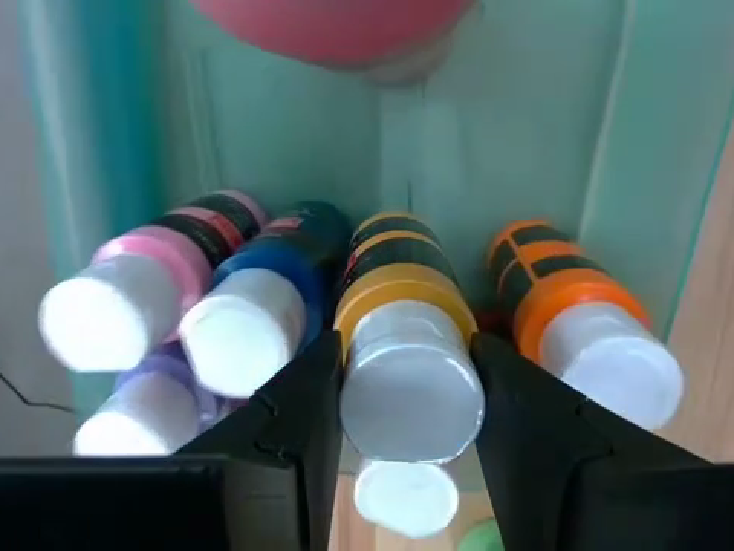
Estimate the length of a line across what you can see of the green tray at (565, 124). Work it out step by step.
Real span ≈ 23.8 cm
Edge pixels: (42, 168), (716, 168)
Apparent span = 716 - 42 = 674 px
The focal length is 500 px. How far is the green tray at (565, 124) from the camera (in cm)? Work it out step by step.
Depth = focal length * real span / apparent span = 500 * 23.8 / 674 = 17.7 cm
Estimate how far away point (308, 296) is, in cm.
13.1
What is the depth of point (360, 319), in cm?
10.7
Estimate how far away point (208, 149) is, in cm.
19.8
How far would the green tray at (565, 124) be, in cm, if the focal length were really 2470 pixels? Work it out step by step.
Depth = focal length * real span / apparent span = 2470 * 23.8 / 674 = 87.2 cm
